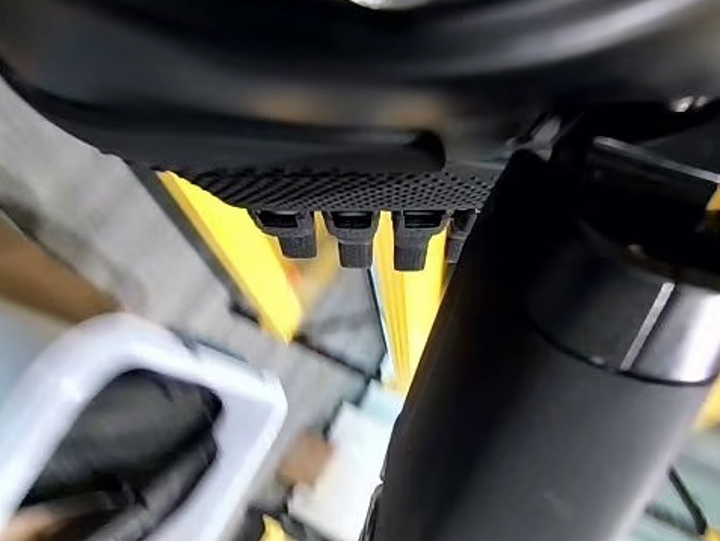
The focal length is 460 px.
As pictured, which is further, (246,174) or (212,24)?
(246,174)

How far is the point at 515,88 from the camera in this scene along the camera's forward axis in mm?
49

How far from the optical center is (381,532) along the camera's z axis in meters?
0.077

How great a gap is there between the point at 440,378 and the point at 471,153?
1.22 inches

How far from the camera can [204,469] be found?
66.6 cm

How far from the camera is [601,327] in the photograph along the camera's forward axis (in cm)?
4.7

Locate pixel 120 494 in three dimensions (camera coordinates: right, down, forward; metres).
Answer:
(-0.283, 0.266, 0.541)

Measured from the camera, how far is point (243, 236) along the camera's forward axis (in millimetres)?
940

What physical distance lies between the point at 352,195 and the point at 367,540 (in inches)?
2.71

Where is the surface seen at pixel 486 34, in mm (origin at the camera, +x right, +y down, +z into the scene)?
(12, -23, 45)

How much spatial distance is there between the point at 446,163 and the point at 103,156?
3.045 feet

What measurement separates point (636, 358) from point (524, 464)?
1.9 centimetres

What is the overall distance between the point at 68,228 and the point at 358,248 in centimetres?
86.2

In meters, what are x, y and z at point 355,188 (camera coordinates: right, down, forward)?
(-0.001, -0.016, 0.089)

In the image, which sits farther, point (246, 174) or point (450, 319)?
point (246, 174)

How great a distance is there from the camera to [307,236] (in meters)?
0.142

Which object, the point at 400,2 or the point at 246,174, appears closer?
the point at 400,2

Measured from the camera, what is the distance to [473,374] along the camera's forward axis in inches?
2.21

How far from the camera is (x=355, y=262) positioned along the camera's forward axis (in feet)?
0.501

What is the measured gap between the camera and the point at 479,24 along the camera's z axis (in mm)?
45

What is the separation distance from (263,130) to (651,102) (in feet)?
0.148
